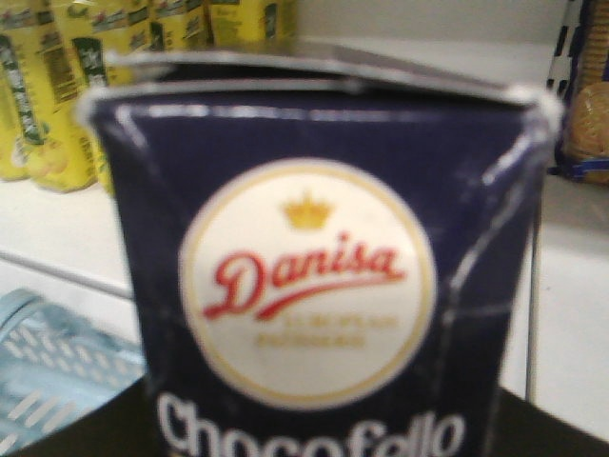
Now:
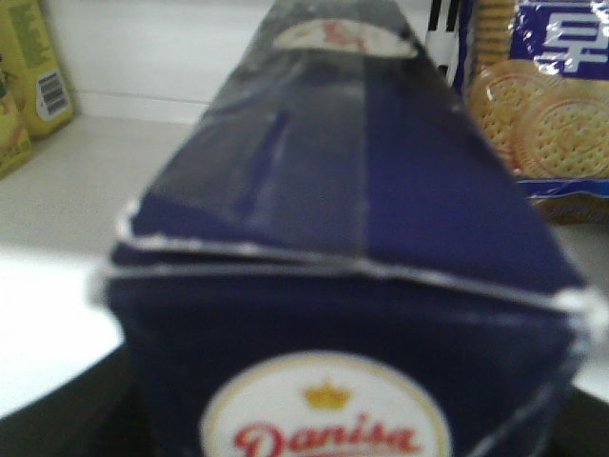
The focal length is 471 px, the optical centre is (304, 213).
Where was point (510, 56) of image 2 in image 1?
[603, 79]
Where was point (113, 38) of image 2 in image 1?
hidden
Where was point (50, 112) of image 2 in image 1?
hidden
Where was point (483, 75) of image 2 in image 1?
[585, 91]
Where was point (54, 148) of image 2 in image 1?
hidden
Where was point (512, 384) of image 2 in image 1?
on the gripper
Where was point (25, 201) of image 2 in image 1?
hidden
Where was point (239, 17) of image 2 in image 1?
[418, 43]
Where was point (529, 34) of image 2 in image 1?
out of view
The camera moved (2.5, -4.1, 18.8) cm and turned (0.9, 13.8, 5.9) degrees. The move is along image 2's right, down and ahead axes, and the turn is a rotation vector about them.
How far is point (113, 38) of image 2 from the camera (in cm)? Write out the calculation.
Match in image 1: hidden, so can't triangulate
Depth by eye ~ 36.2 cm
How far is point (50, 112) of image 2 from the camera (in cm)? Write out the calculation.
Match in image 1: hidden, so can't triangulate
Depth by eye ~ 34.5 cm
